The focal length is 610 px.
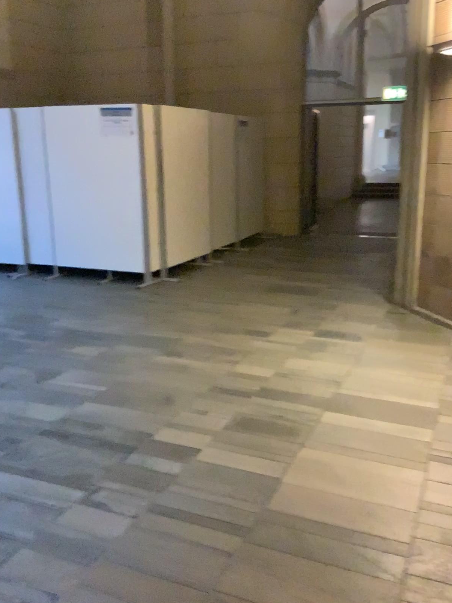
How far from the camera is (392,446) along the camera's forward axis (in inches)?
120

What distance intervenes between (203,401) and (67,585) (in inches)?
62.6

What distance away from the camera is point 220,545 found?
7.60 feet

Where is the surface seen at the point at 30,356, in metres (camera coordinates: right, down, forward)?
(-1.42, 0.40, 4.43)

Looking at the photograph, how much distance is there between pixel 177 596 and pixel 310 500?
0.77 m

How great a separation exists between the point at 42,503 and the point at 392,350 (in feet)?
9.08

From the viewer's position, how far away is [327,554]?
2.27 meters

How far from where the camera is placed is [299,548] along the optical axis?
7.54 feet

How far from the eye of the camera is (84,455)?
9.80 feet

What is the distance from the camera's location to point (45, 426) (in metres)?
3.30

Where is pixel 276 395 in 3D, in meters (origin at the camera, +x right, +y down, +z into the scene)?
(0.31, 0.57, 3.68)

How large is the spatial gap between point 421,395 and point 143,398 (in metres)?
1.67

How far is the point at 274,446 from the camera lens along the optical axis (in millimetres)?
3069

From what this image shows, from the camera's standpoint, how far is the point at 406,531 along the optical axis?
2.39 m

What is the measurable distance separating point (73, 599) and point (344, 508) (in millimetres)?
1126

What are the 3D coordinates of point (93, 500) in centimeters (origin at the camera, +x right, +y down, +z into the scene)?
(-57, 85, 261)

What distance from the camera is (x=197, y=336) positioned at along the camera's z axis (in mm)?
4779
